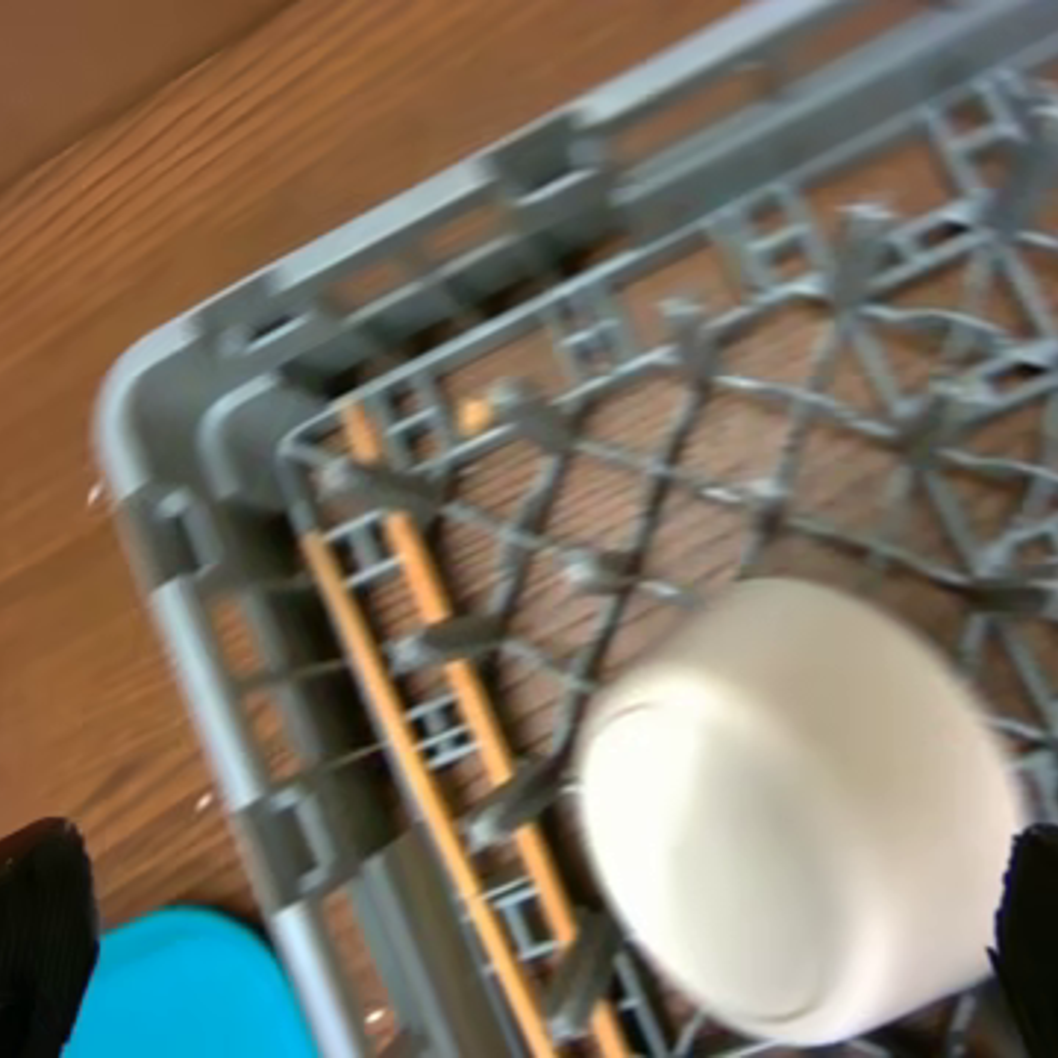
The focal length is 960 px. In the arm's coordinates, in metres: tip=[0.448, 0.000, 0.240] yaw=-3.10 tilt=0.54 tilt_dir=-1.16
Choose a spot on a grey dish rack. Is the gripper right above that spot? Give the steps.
Grey dish rack: pixel (900, 318)
Going straight down, the gripper lands at: (667, 709)
Gap right in the image ≈ 0.069 m
Gap up in the image ≈ 0.117 m
Image right, in the arm's axes = (cos(yaw), sin(yaw)) = (cos(-3.10), sin(-3.10)) = (-0.999, -0.042)
Image up, in the arm's axes = (-sin(yaw), cos(yaw)) = (0.042, -0.999)
Move = gap right * image right + gap up * image up = 0.069 * (-0.999, -0.042) + 0.117 * (0.042, -0.999) = (-0.064, -0.120) m
New position = tip + move = (0.448, 0.000) + (-0.064, -0.120) = (0.384, -0.120) m
Length of the move = sqrt((-0.064)^2 + (-0.120)^2) = 0.136 m
Lined up (within 0.02 m)? 0.136 >= 0.02, so no
